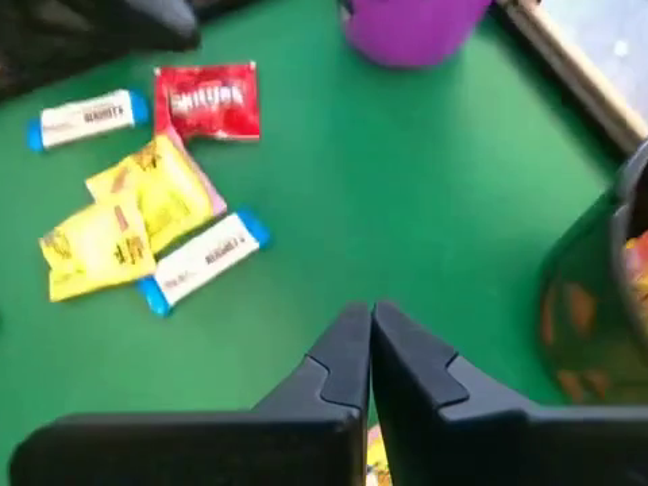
(1) In terms of distance from the camera, does the spot at pixel (126, 130) exceed the spot at pixel (481, 303)?
Solution: yep
(2) Given the spot at pixel (612, 197) and the spot at pixel (335, 270), return the one closer to the camera. Reply in plain English.
Solution: In the depth comparison of the spot at pixel (612, 197) and the spot at pixel (335, 270), the closer one is the spot at pixel (612, 197).
(3) Estimate how far from the lens the spot at pixel (439, 267) is. Use cm. No need to be exact. Reply in plain English.
Solution: The estimated depth of the spot at pixel (439, 267) from the camera is 31 cm.
(4) From where this photo was taken, how far away is the spot at pixel (289, 234)? Use cm. No need to be exact. Reply in plain English.
Solution: The spot at pixel (289, 234) appears at a camera distance of 32 cm.
(5) Where along the depth axis is the spot at pixel (128, 211), counting from the camera? Use cm. No need to be exact. Reply in plain English.
Solution: In camera coordinates, the spot at pixel (128, 211) has a depth of 32 cm.
(6) Compute the norm of the vector from the spot at pixel (612, 197) to the spot at pixel (126, 130). Use cm. No need to be exact. Reply in plain English.
Solution: Measured point to point, the spot at pixel (612, 197) and the spot at pixel (126, 130) are 34 cm apart.
